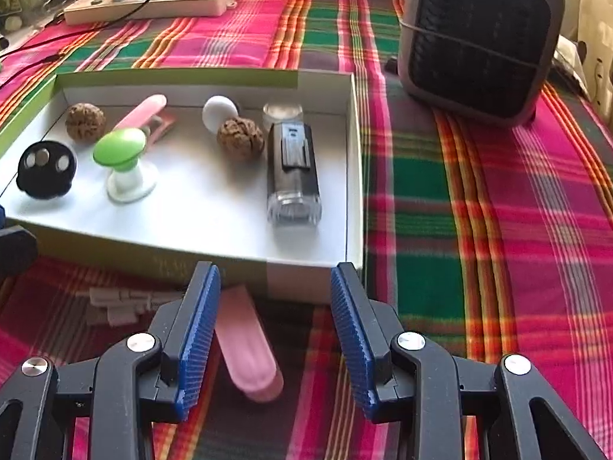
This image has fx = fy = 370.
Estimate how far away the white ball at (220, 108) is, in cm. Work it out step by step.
True size ≈ 2.4 cm
Edges: (203, 123), (231, 100)
Apparent size = √((231 − 203)² + (123 − 100)²) = 36 px
Depth = focal length × true size ÷ apparent size = 370 × 2.4 ÷ 36 = 24.7 cm
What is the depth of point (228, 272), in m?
0.15
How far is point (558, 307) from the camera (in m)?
0.15
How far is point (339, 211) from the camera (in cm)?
19.8
